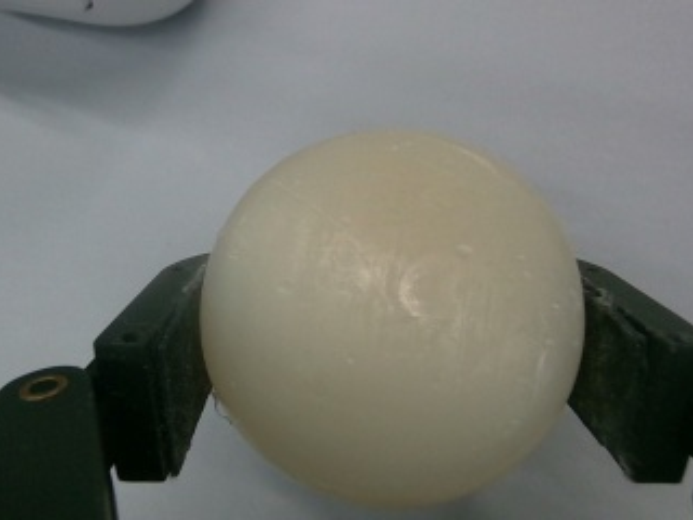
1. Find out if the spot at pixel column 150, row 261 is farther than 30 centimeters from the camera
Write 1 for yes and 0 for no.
0
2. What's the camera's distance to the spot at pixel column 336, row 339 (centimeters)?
6.3 centimeters.
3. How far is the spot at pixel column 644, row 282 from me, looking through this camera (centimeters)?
12.7 centimeters.
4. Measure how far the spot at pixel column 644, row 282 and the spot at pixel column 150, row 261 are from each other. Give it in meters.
0.143 meters.
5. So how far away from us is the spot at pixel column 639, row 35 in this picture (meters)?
0.154 meters.
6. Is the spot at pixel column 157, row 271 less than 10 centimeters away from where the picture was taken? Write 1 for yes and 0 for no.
0
